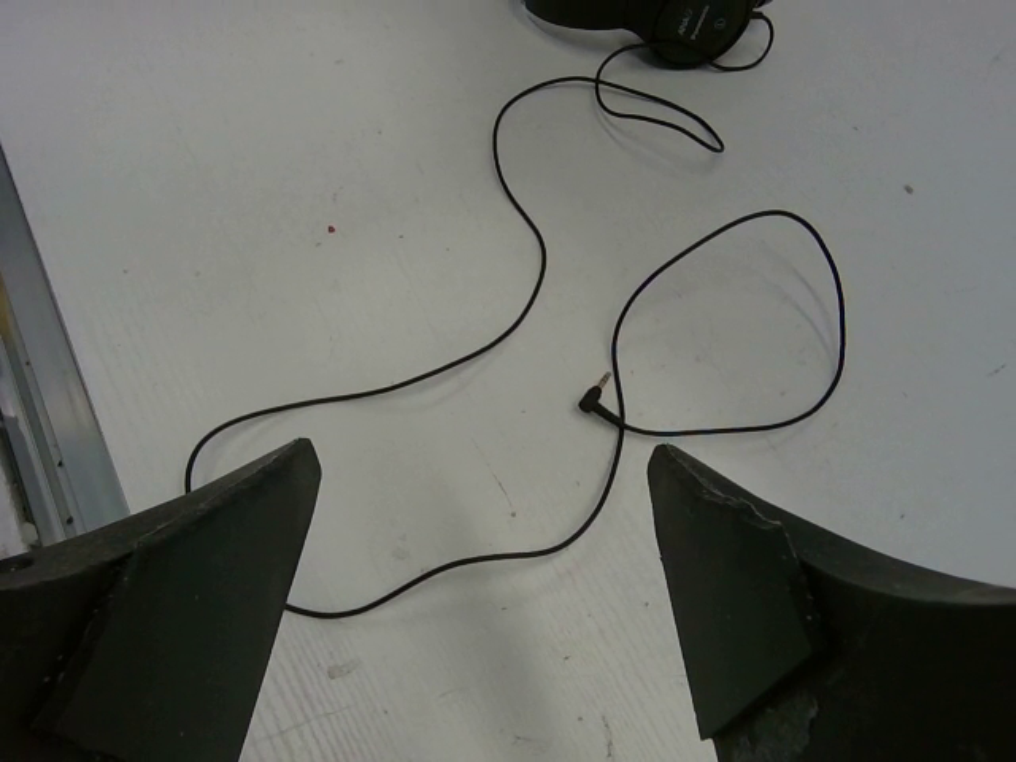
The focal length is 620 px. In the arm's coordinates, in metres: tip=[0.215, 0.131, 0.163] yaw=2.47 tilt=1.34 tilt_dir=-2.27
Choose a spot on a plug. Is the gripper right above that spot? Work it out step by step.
Plug: pixel (591, 399)
Where the gripper would land: (465, 567)
Gap right in the picture ≈ 0.060 m
Gap up in the picture ≈ 0.082 m
Picture right, in the arm's axes = (cos(yaw), sin(yaw)) = (cos(2.47), sin(2.47)) = (-0.783, 0.622)
Picture up, in the arm's axes = (-sin(yaw), cos(yaw)) = (-0.622, -0.783)
Move = gap right * picture right + gap up * picture up = 0.060 * (-0.783, 0.622) + 0.082 * (-0.622, -0.783) = (-0.098, -0.027) m
New position = tip + move = (0.215, 0.131) + (-0.098, -0.027) = (0.117, 0.104) m
Length of the move = sqrt((-0.098)^2 + (-0.027)^2) = 0.102 m
Lined up (within 0.02 m)? 0.102 >= 0.02, so no
